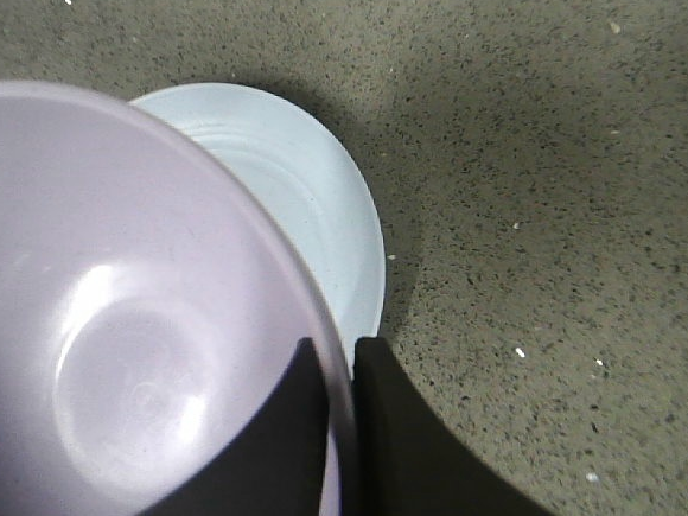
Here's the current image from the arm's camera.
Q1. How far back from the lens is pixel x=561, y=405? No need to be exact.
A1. 28 centimetres

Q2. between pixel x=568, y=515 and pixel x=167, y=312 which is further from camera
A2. pixel x=568, y=515

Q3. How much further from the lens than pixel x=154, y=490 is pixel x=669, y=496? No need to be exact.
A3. 11 centimetres

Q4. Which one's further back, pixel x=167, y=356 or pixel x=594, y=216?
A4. pixel x=594, y=216

